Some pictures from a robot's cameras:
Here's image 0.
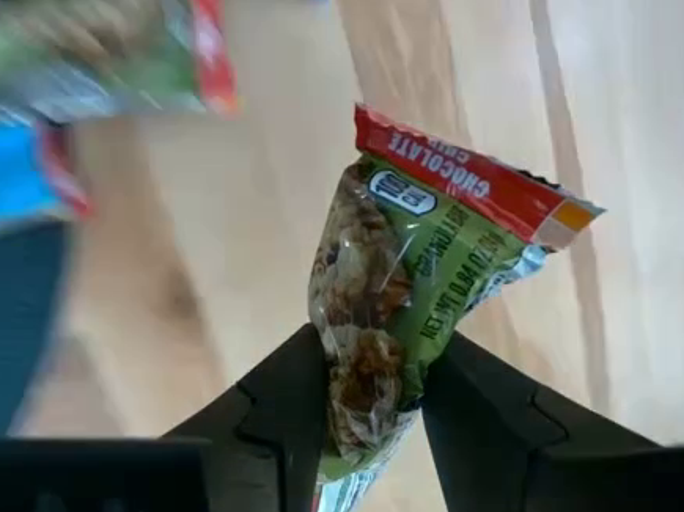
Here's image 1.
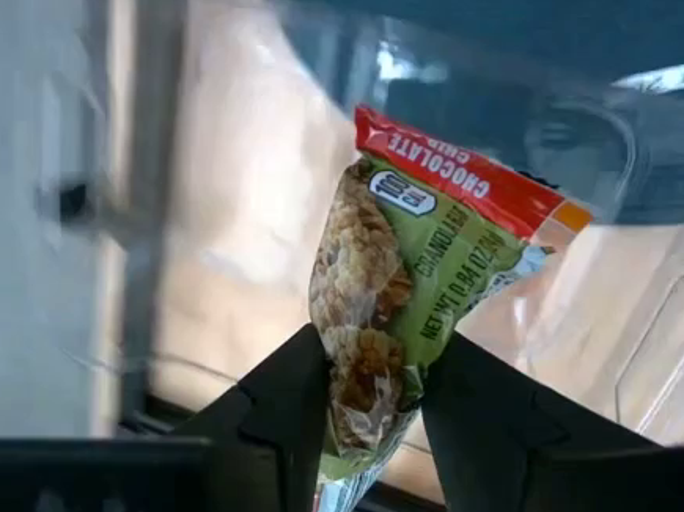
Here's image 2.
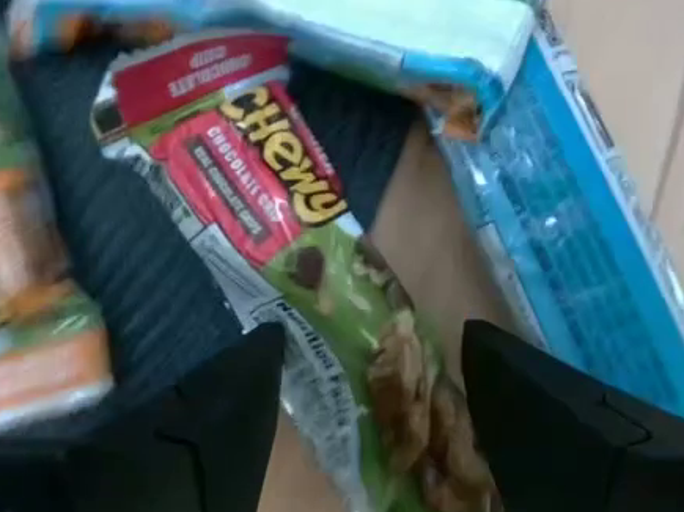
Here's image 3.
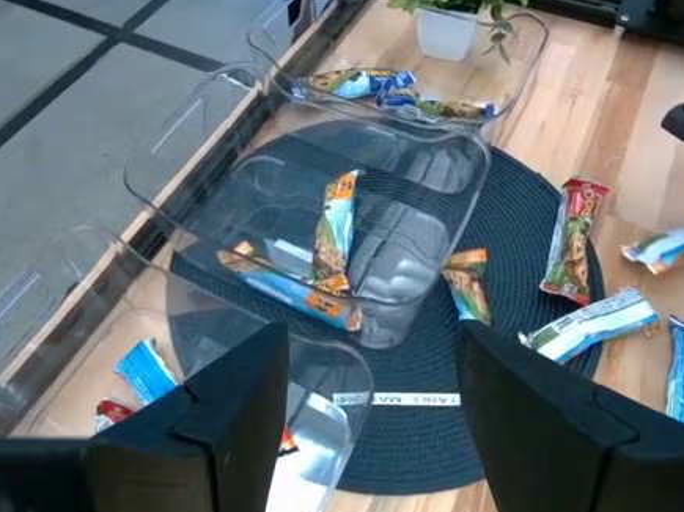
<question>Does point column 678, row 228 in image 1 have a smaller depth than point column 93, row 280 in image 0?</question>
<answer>no</answer>
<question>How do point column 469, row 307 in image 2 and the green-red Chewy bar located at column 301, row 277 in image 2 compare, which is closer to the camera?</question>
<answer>green-red Chewy bar located at column 301, row 277 in image 2</answer>
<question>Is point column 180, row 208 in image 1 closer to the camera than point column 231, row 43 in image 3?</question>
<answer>yes</answer>
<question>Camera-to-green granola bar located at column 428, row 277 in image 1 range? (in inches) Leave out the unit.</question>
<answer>3.3</answer>
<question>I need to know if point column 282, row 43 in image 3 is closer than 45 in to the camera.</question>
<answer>yes</answer>
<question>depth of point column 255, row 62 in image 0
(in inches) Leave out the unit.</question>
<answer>7.6</answer>
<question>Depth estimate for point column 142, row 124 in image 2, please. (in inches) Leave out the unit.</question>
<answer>3.8</answer>
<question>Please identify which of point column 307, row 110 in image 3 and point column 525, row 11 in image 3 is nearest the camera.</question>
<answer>point column 307, row 110 in image 3</answer>
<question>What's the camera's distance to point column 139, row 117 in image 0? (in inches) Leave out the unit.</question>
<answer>7.2</answer>
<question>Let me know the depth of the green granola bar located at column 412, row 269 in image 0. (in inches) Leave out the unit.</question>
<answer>3.3</answer>
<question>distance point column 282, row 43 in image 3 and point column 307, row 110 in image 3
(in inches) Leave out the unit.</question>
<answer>3.5</answer>
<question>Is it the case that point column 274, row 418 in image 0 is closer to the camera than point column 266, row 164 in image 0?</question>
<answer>yes</answer>
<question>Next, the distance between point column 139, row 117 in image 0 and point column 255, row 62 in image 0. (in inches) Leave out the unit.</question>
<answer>1.9</answer>
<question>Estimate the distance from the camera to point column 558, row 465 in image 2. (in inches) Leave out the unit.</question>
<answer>2.7</answer>
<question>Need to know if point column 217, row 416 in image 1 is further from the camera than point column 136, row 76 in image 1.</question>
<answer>no</answer>
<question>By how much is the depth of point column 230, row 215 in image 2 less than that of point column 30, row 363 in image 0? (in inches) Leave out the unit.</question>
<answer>3.4</answer>
